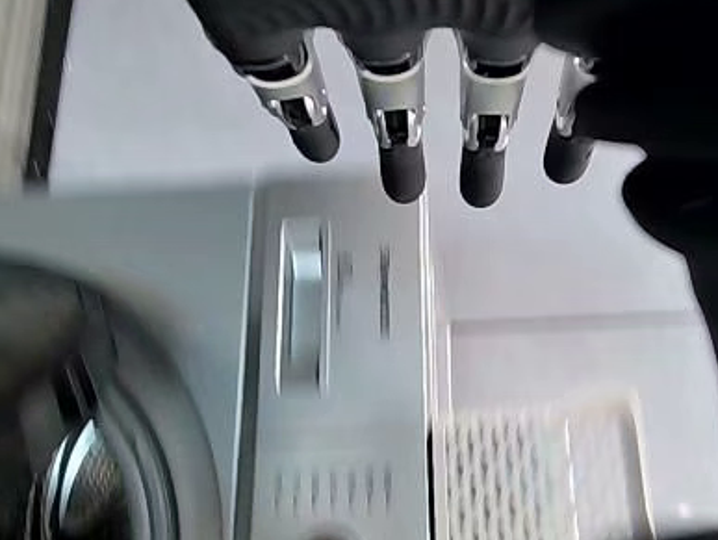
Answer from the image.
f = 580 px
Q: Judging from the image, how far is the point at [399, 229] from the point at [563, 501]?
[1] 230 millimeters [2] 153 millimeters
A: 1
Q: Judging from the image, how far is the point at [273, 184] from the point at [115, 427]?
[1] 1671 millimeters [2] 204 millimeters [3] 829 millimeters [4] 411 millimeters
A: 2
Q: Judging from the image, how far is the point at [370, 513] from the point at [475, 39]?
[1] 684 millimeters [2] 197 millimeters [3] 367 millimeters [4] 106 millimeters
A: 3
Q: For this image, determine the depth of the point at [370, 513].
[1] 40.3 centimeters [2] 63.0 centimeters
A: 1
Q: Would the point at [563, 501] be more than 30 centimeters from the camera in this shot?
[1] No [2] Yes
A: 2
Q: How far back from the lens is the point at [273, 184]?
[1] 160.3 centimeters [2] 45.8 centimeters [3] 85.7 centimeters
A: 2
